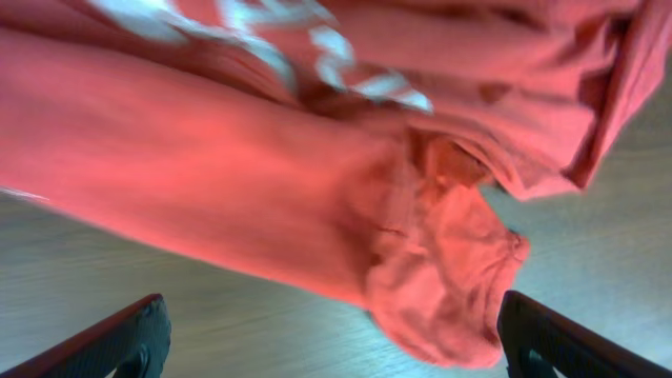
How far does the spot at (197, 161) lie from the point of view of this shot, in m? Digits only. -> 0.170
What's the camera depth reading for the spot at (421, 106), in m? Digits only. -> 0.204
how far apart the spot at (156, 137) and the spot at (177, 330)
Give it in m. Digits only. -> 0.101
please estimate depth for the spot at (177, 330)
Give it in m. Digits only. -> 0.180
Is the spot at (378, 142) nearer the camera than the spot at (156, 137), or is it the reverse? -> spot at (156, 137)
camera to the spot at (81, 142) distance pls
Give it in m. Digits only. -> 0.153
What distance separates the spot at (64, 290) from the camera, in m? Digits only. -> 0.159
